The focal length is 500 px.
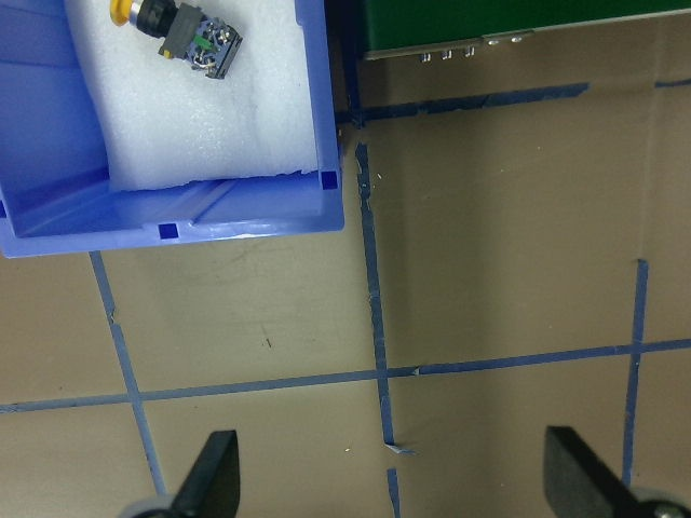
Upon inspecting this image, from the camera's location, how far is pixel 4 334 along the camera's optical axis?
1.519ft

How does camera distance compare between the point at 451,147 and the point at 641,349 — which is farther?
the point at 641,349

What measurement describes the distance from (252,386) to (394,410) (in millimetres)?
141

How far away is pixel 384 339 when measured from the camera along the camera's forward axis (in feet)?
1.522

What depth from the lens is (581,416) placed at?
19.44 inches

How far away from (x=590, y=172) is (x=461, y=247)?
12.0cm

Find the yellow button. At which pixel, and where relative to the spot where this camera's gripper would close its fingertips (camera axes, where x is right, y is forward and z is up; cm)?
(178, 28), offset (-12.7, 17.4, 21.3)

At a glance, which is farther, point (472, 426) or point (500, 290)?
point (472, 426)

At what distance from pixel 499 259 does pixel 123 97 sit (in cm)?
33.0

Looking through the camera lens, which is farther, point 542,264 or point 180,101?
point 542,264

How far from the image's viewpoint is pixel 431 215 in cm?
42.3

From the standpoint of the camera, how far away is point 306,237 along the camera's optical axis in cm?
43.1

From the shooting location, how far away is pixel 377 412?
1.613 ft

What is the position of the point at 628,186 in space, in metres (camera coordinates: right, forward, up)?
(0.232, 0.414, 0.060)

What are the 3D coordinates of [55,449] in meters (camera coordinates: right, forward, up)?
(-0.301, 0.508, -0.196)

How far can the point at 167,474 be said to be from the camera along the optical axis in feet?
1.697

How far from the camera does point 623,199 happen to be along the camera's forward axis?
0.418m

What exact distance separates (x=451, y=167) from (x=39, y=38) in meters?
0.309
